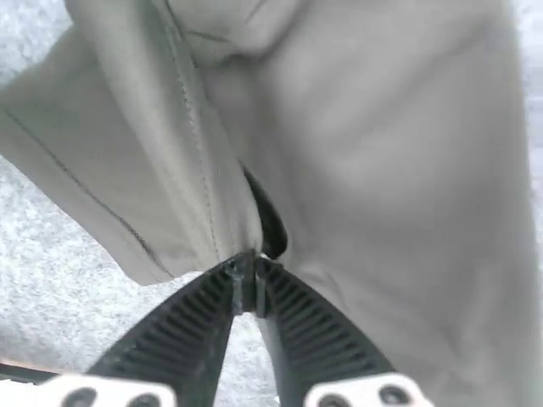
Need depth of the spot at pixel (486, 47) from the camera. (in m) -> About 0.153 meters.
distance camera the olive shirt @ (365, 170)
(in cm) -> About 17.4 centimeters.
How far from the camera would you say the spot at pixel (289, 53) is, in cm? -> About 15.4 centimeters.
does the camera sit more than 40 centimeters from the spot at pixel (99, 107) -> No.
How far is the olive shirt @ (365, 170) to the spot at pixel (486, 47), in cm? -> About 6.7 centimeters.
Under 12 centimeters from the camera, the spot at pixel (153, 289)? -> No.
